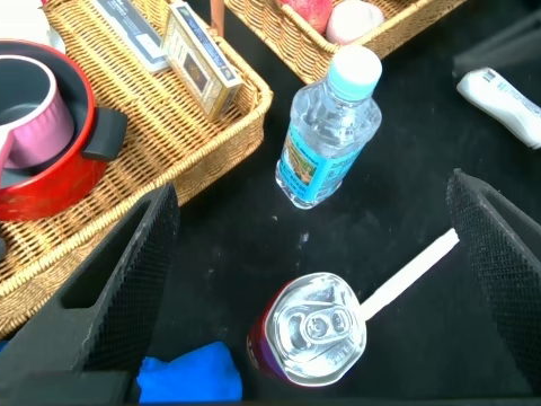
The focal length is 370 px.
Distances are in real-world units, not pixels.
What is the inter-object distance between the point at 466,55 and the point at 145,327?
544 millimetres

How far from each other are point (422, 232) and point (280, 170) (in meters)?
0.163

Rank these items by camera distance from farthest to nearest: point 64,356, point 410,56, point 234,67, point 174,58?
point 410,56 > point 174,58 > point 234,67 > point 64,356

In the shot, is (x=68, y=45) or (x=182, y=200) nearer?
(x=182, y=200)

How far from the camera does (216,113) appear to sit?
0.370 m

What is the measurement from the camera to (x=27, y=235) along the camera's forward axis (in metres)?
0.318

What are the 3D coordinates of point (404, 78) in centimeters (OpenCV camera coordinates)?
(17.1, -15.9, 45.6)

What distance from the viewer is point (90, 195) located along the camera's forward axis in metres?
0.338

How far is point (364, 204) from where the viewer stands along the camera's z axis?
38.0cm

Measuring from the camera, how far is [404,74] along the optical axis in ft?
1.503

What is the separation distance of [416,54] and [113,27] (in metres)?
0.372

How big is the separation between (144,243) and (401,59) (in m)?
0.470

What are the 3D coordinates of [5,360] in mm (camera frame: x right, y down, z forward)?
(-48, 29, 67)

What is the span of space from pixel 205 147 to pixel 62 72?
0.455ft

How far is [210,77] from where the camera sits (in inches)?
13.50

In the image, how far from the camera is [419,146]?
418 mm

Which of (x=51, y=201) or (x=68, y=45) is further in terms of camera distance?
(x=68, y=45)

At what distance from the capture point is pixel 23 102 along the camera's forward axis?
33.7 cm

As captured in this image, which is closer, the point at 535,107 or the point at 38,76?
the point at 38,76

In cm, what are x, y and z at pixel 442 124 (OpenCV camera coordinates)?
(21.0, -9.5, 43.5)

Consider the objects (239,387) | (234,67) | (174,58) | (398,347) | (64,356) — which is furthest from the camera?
(174,58)

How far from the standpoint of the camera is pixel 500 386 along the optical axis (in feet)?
1.060

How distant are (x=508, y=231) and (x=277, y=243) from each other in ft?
0.886
